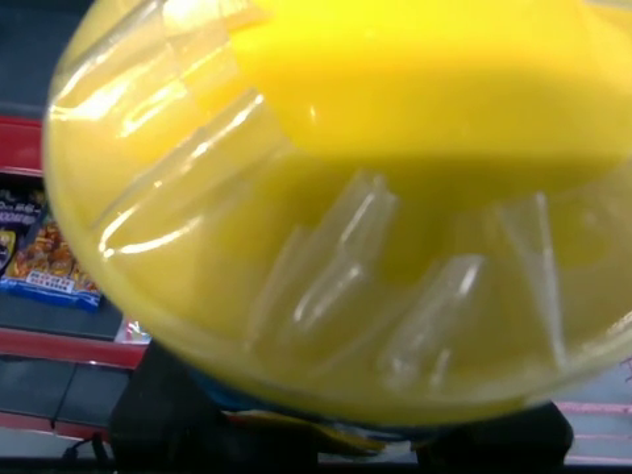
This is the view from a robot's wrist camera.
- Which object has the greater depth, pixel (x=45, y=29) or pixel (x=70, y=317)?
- Pixel (x=70, y=317)
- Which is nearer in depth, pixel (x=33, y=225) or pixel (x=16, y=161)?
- Pixel (x=16, y=161)
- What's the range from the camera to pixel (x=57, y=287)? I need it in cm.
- Approx. 61.9 centimetres
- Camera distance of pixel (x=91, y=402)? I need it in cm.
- Approx. 93.3 centimetres
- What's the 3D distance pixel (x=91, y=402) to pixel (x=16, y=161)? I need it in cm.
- Approx. 82.6 centimetres
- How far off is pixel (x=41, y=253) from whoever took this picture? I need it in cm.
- Approx. 64.7 centimetres
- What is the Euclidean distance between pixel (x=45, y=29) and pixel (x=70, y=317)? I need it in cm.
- Approx. 42.8 centimetres
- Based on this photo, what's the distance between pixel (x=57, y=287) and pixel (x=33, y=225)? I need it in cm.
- Approx. 13.5 centimetres
